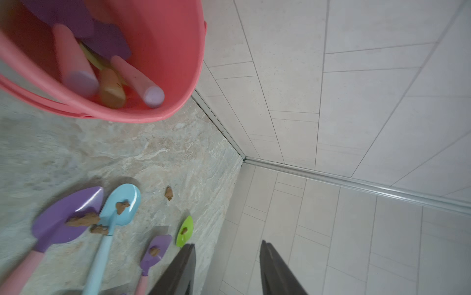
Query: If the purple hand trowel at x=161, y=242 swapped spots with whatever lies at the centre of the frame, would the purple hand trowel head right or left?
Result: Right.
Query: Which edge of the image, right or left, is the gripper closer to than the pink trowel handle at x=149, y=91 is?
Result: Right.
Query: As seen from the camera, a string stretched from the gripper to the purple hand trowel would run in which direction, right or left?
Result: Left.
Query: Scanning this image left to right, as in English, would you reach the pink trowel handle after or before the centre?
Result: Before.
